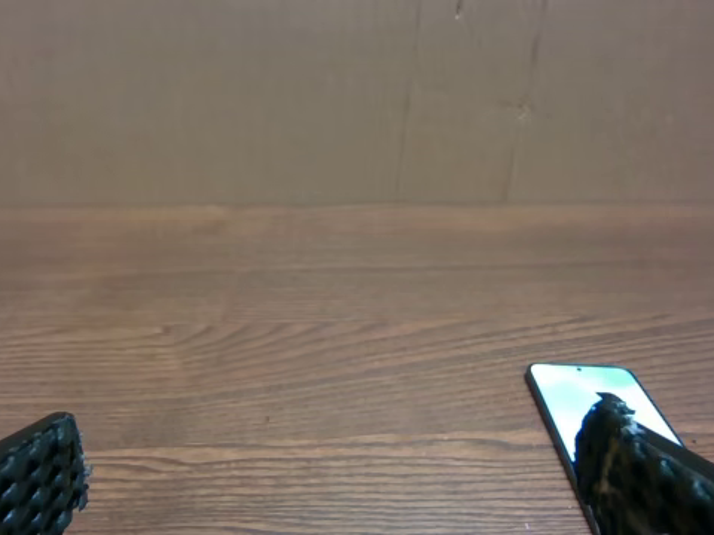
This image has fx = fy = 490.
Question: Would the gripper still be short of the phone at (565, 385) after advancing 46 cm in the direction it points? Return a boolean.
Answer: false

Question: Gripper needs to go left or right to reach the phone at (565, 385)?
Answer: The phone at (565, 385)? right.

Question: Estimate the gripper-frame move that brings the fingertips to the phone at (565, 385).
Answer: It's 17.1 cm right, 14.6 cm down and 19.2 cm forward in the gripper's frame.

